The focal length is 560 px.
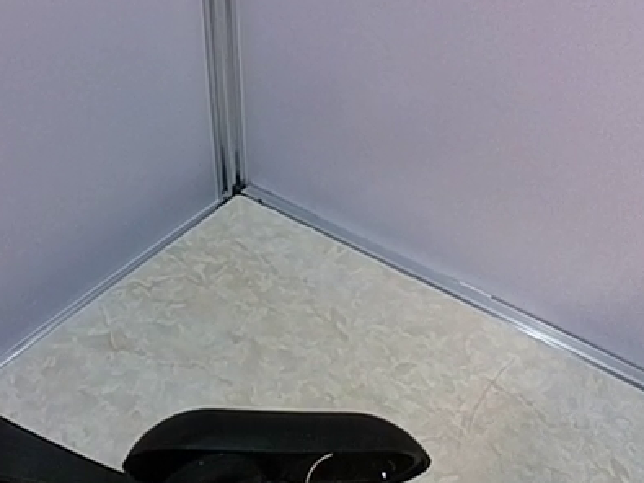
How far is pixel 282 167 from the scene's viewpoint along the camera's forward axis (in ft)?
2.487

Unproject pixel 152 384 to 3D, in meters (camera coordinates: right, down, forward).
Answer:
(-0.169, 0.146, 0.534)

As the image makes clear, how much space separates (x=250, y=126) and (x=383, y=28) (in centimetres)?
26.5

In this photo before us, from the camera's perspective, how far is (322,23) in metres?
0.595

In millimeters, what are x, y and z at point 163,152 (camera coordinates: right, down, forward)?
(-204, -115, 694)

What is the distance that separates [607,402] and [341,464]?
535 mm

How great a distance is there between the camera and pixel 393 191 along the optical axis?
26.28 inches

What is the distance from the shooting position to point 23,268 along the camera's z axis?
22.43 inches

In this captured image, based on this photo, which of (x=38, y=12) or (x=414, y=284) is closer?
(x=38, y=12)

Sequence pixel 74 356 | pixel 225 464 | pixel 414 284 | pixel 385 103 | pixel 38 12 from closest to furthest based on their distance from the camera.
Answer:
pixel 225 464 → pixel 38 12 → pixel 74 356 → pixel 385 103 → pixel 414 284

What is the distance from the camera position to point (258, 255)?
2.256 feet

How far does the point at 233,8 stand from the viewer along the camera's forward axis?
65.1cm

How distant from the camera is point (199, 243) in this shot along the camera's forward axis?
2.295ft

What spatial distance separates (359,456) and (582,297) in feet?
1.807

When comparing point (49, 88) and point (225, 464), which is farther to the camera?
point (49, 88)

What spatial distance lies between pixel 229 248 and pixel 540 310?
1.283 ft

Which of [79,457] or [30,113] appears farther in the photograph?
[30,113]

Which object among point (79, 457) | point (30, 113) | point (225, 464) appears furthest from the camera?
point (30, 113)

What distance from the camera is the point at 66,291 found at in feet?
2.104

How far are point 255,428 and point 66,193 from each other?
56.1cm

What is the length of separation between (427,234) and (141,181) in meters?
0.365

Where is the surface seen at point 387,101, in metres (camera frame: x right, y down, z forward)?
(0.074, -0.154, 0.604)

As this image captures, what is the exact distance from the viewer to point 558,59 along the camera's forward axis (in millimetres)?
465
